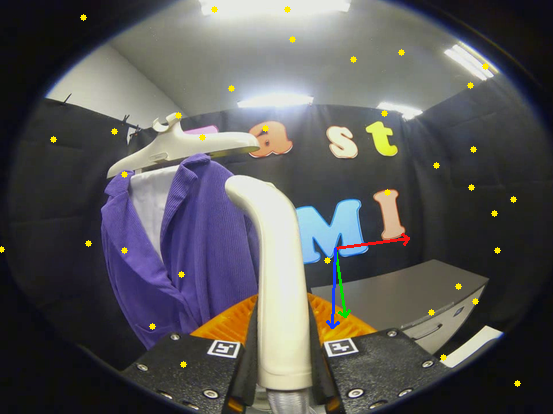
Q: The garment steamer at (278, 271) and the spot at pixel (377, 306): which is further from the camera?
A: The spot at pixel (377, 306).
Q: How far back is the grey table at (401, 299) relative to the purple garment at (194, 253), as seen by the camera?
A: Roughly 91 millimetres.
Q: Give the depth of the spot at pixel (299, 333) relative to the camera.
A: Roughly 80 millimetres.
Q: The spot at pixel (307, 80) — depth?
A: Roughly 2072 millimetres.
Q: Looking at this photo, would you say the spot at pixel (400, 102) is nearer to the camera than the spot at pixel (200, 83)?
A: No.
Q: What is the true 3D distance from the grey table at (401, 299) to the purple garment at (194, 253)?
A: Roughly 505 millimetres.
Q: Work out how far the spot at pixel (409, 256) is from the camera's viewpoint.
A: Roughly 827 millimetres.
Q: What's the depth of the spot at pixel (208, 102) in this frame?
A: Roughly 2419 millimetres.
